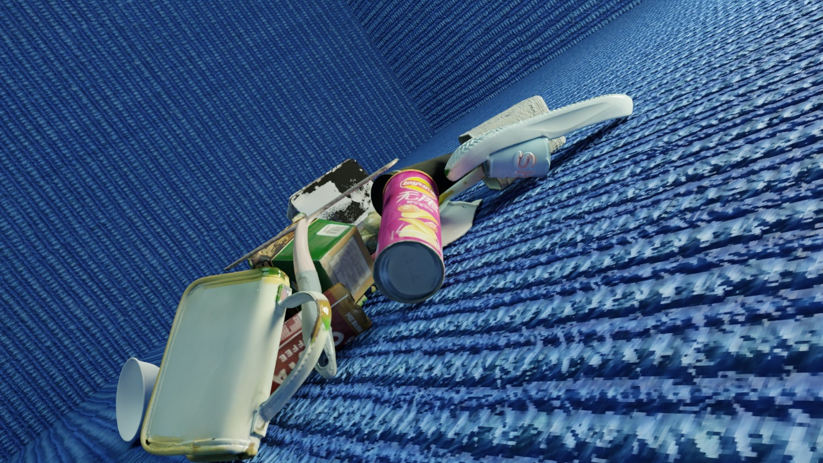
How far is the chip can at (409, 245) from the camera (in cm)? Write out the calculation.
Opposite edges: (409, 169), (409, 303)
Physical size across the line of sight ~ 14.7 cm
Apparent size = 303 - 169 = 134 px
Focal length ~ 590 px
Depth = focal length * physical size / apparent size = 590 * 14.7 / 134 = 64.7 cm
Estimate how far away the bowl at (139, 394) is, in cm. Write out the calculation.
Opposite edges: (146, 362), (122, 438)
Physical size across the line of sight ~ 12.0 cm
Apparent size = sqrt((146 - 122)**2 + (438 - 362)**2) = 80 px
Depth = focal length * physical size / apparent size = 590 * 12.0 / 80 = 88.5 cm
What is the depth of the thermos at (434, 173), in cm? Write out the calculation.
Opposite edges: (373, 206), (456, 181)
Physical size across the line of sight ~ 13.2 cm
Apparent size = sqrt((456 - 373)**2 + (206 - 181)**2) = 87 px
Depth = focal length * physical size / apparent size = 590 * 13.2 / 87 = 89.5 cm
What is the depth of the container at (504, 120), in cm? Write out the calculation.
Opposite edges: (500, 186), (565, 138)
Physical size across the line of sight ~ 11.4 cm
Apparent size = sqrt((565 - 500)**2 + (186 - 138)**2) = 81 px
Depth = focal length * physical size / apparent size = 590 * 11.4 / 81 = 83.0 cm
